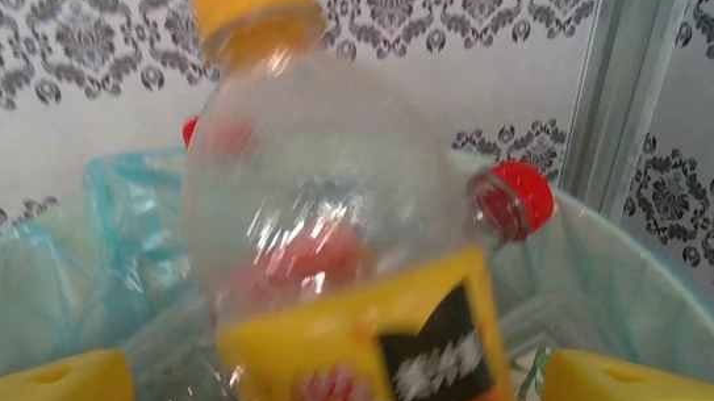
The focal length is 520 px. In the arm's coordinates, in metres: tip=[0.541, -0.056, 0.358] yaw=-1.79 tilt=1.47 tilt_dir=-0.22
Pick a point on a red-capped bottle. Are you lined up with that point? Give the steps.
Red-capped bottle: pixel (513, 199)
Going straight down, the gripper lands at: (339, 375)
Error right in the image ≈ 0.065 m
Error up in the image ≈ 0.099 m
Image right, in the arm's axes = (cos(yaw), sin(yaw)) = (cos(-1.79), sin(-1.79)) = (-0.217, -0.976)
Image up, in the arm's axes = (-sin(yaw), cos(yaw)) = (0.976, -0.217)
Move = error right · image right + error up · image up = 0.065 · (-0.217, -0.976) + 0.099 · (0.976, -0.217) = (0.083, -0.085) m
Goal = tip + move = (0.541, -0.056) + (0.083, -0.085) = (0.624, -0.141) m
Distance to move = √(0.083² + (-0.085)²) = 0.119 m
Lined up (within 0.02 m)? 0.119 ≥ 0.02, so no
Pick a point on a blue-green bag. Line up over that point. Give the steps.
Blue-green bag: pixel (7, 300)
Going straight down, the gripper lands at: (339, 375)
Error right in the image ≈ -0.133 m
Error up in the image ≈ 0.087 m
Image right, in the arm's axes = (cos(yaw), sin(yaw)) = (cos(-1.79), sin(-1.79)) = (-0.217, -0.976)
Image up, in the arm's axes = (-sin(yaw), cos(yaw)) = (0.976, -0.217)
Move = error right · image right + error up · image up = -0.133 · (-0.217, -0.976) + 0.087 · (0.976, -0.217) = (0.114, 0.111) m
Goal = tip + move = (0.541, -0.056) + (0.114, 0.111) = (0.655, 0.055) m
Distance to move = √(0.114² + 0.111²) = 0.159 m
Lined up before the move (within 0.02 m)? 0.159 ≥ 0.02, so no
